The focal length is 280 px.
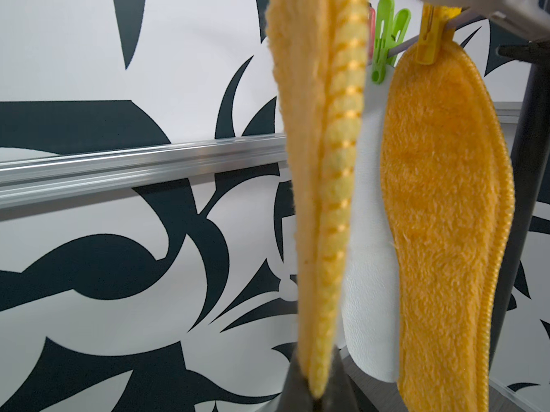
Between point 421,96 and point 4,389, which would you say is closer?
point 421,96

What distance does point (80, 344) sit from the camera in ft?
1.08

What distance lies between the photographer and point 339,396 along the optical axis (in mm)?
68

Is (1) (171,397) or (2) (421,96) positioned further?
(1) (171,397)

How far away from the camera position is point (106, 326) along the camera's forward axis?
0.34 meters

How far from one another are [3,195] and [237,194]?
20.9cm

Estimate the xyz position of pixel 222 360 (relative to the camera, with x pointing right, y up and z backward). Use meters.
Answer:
(-0.075, -0.217, -0.431)

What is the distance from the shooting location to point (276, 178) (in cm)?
40.2

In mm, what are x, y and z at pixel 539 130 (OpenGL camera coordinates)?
(180, 48, -166)

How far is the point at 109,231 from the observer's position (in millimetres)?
317

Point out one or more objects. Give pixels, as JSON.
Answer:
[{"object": "fuzzy orange insole", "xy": [319, 182]}, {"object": "hanging white insole", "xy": [368, 267]}, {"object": "yellow peg", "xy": [431, 36]}]

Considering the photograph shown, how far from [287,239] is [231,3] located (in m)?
0.30

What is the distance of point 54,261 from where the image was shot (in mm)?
300

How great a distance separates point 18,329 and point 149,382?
0.505 ft

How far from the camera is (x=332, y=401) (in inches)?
2.62

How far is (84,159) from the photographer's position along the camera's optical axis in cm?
26.6

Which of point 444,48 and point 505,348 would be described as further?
point 505,348

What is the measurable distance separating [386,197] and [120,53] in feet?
0.88
